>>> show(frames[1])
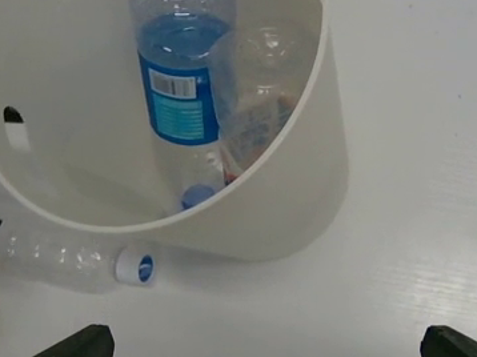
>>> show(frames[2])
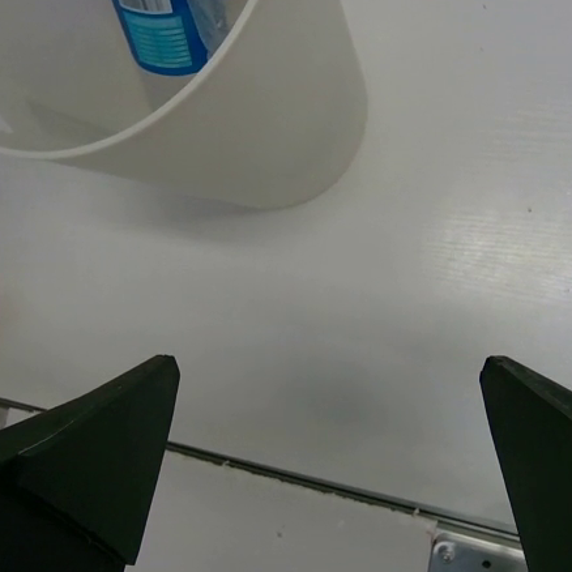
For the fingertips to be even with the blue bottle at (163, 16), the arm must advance twenty-two centimetres.
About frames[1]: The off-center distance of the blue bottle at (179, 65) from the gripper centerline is five centimetres to the left.
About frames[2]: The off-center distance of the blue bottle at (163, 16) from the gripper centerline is nine centimetres to the left.
